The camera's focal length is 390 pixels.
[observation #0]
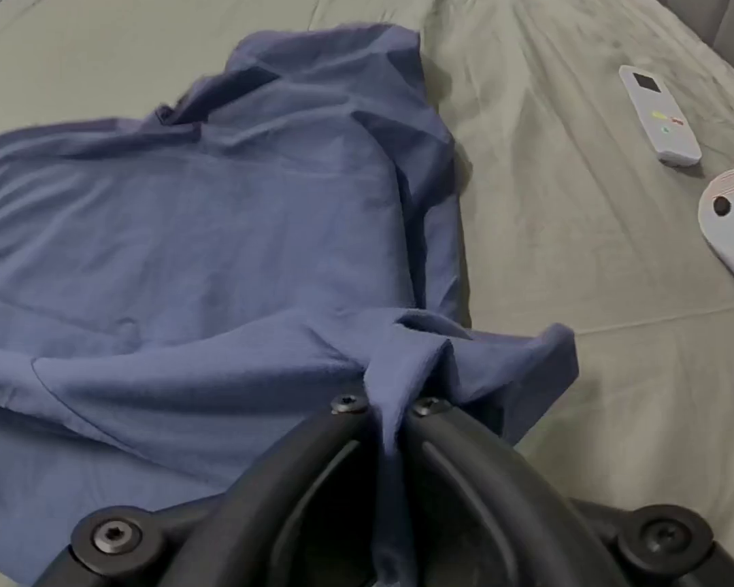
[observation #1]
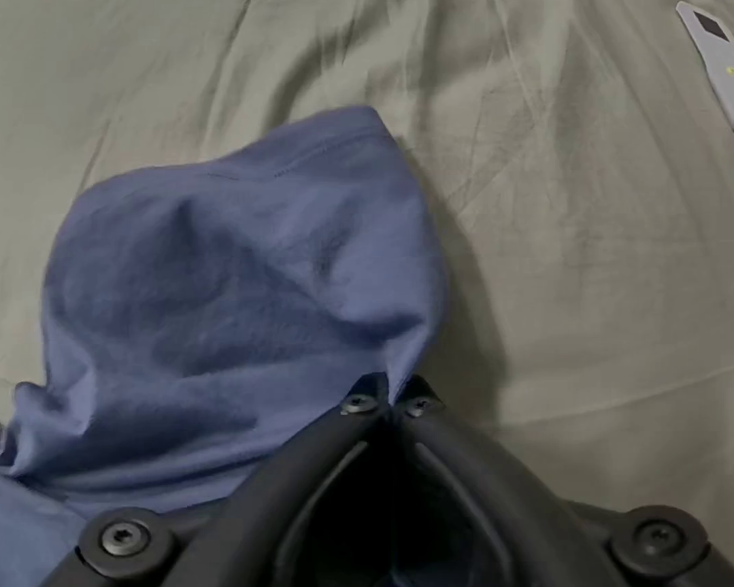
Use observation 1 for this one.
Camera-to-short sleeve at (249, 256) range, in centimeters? Looks like 12.8 centimeters.
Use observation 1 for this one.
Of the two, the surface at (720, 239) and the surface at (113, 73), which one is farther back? The surface at (113, 73) is the more distant one.
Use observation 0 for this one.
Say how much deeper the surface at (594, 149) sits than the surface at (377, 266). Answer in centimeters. Around 6.3 centimeters deeper.
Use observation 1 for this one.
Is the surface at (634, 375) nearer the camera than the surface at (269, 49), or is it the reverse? Closer: the surface at (634, 375)
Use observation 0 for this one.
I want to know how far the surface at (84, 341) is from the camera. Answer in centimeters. Looks like 17.2 centimeters.
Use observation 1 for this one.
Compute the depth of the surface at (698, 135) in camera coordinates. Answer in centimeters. Close to 15.0 centimeters.
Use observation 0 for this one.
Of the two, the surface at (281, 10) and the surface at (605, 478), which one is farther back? I'd go with the surface at (281, 10).
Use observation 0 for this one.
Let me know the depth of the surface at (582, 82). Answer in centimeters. Somewhere near 28.4 centimeters.
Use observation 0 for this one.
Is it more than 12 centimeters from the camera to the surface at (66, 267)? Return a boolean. true
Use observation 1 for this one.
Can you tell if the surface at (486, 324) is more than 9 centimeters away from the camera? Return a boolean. true
